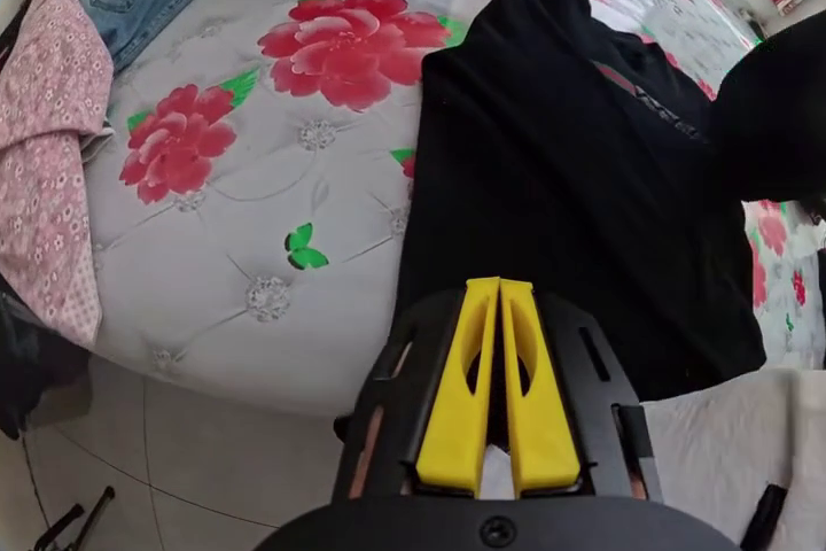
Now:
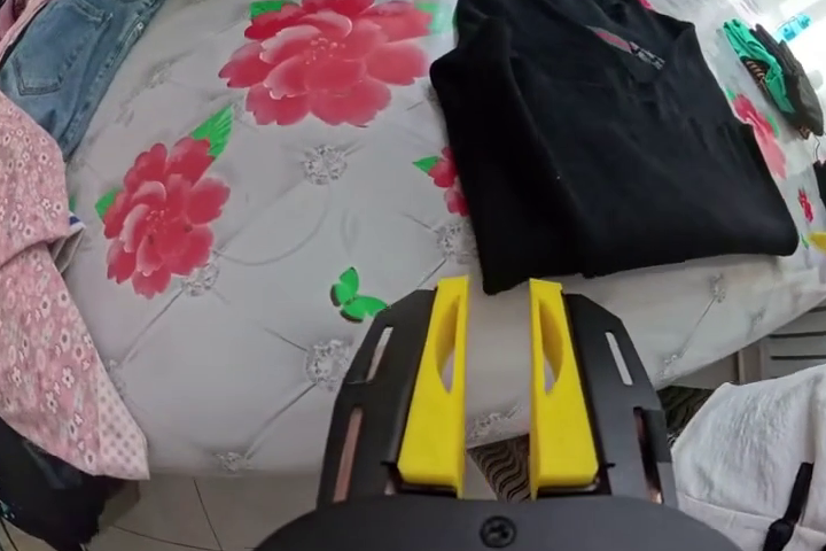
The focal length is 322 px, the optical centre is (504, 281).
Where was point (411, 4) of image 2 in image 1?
[436, 18]
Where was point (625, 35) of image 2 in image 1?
[636, 79]
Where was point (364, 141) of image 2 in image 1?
[355, 124]
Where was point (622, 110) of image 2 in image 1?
[605, 146]
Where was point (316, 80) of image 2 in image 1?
[332, 65]
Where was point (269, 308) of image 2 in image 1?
[234, 238]
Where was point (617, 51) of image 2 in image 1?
[619, 90]
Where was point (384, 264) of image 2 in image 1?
[338, 227]
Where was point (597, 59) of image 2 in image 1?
[594, 96]
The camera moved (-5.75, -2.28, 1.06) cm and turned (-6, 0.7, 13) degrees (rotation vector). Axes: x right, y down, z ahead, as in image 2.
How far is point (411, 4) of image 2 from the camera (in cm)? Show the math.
Same point in image 1: (436, 18)
Lens distortion: too large to triangulate
Estimated depth: about 26.2 cm
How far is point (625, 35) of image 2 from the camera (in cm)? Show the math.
Same point in image 1: (636, 79)
Lens distortion: too large to triangulate
Estimated depth: about 36.1 cm
